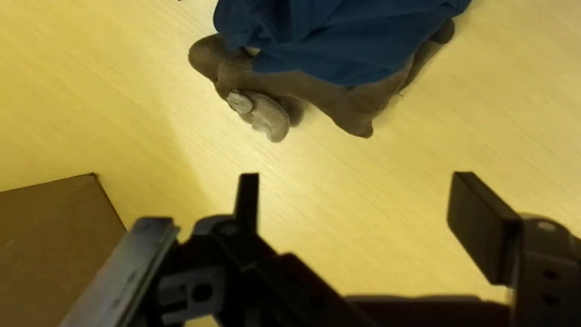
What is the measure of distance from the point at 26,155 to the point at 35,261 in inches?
7.32

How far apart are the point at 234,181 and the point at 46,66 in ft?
0.871

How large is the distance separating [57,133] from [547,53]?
21.91 inches

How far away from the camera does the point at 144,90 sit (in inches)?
20.14

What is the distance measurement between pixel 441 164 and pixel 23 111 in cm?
51.9

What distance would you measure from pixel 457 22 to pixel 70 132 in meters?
0.473

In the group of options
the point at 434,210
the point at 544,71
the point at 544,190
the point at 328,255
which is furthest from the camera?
the point at 328,255

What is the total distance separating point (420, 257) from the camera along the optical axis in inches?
19.86

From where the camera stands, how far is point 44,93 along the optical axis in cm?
55.9

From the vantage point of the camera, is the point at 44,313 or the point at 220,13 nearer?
the point at 220,13

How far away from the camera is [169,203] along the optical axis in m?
0.586

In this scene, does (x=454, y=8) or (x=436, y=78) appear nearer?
(x=454, y=8)

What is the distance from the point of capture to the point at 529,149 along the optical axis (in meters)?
0.413

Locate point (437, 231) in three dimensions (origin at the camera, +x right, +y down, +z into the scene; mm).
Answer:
(154, 71, 483)

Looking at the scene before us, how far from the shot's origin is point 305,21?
0.307 m

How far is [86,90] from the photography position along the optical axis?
0.538m

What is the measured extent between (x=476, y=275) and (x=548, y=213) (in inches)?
4.04

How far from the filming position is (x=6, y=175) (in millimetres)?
657

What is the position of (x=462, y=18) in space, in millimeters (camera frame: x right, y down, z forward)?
(142, -121, 378)

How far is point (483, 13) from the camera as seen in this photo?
0.371 meters

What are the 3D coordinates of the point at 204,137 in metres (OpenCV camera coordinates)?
(-0.099, -0.030, 0.518)

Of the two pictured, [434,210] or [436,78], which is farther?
[434,210]

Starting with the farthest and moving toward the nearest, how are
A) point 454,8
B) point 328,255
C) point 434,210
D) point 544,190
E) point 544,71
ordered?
1. point 328,255
2. point 434,210
3. point 544,190
4. point 544,71
5. point 454,8
